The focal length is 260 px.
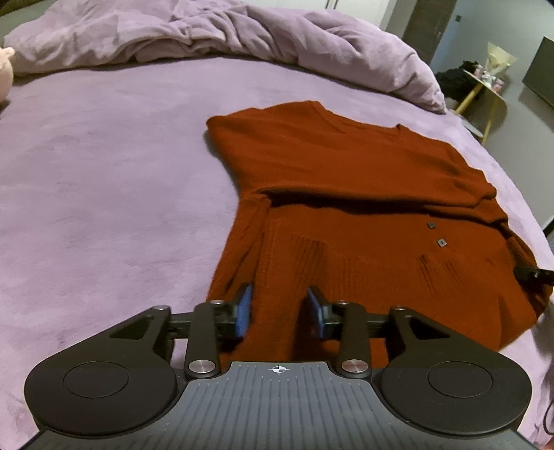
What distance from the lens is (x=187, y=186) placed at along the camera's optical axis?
9.08 inches

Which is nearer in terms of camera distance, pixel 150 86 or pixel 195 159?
pixel 195 159

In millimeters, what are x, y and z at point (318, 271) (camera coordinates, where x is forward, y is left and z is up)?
(170, -27, -29)

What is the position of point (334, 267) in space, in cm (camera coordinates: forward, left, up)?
(18.1, -4.1, -2.8)

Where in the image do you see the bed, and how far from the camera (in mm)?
[104,173], 218 mm

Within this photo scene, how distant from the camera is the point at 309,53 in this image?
0.50 metres

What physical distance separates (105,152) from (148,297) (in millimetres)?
192

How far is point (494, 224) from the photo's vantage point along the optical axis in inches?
11.86

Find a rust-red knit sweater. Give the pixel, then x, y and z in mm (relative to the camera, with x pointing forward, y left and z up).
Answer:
[346, 180], at (251, -69, 48)

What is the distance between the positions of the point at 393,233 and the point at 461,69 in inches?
98.61

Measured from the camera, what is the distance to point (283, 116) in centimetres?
33.6

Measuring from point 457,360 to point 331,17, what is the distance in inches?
30.82

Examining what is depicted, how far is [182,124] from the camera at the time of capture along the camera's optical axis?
29.7 cm

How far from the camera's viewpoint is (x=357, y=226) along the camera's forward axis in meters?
0.23

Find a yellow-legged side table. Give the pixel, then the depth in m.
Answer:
[468,100], 1.453 m

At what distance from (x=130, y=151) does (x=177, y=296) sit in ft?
0.61

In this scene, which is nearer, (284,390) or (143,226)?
(284,390)

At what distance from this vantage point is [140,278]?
16.3cm

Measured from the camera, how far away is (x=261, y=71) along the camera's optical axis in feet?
1.59

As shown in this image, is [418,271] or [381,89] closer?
[418,271]
